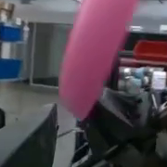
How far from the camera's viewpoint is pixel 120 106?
0.849 ft

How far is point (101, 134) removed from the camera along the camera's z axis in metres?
0.265

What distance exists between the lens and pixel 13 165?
0.068 metres

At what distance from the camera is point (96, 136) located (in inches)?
10.49

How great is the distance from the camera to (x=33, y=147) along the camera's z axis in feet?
0.266

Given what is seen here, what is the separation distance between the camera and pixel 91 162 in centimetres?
28.7

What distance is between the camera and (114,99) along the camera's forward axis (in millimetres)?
257

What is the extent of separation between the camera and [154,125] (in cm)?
25.4

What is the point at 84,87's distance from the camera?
224 millimetres
